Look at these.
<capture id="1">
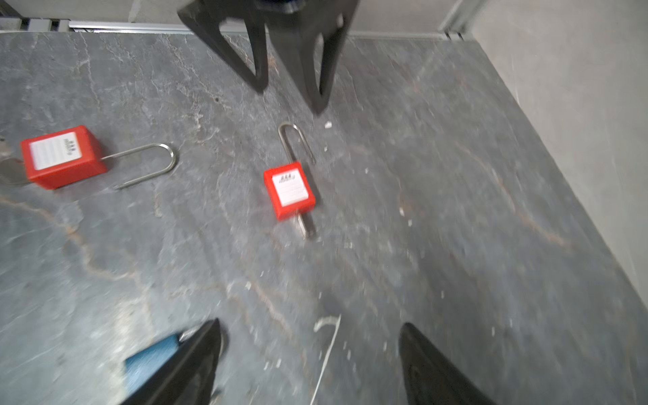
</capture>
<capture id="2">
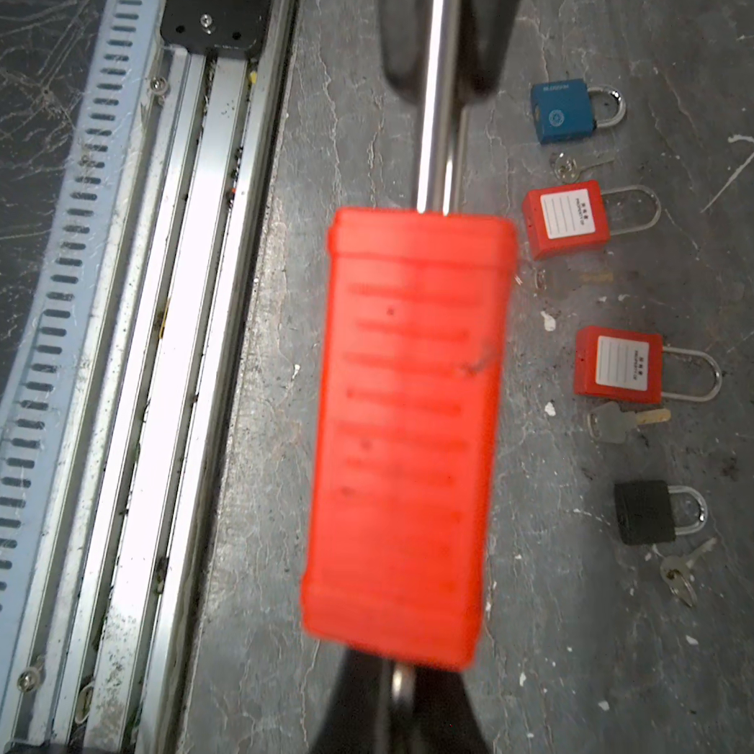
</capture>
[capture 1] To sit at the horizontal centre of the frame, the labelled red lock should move right.
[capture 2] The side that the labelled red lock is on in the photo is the right.
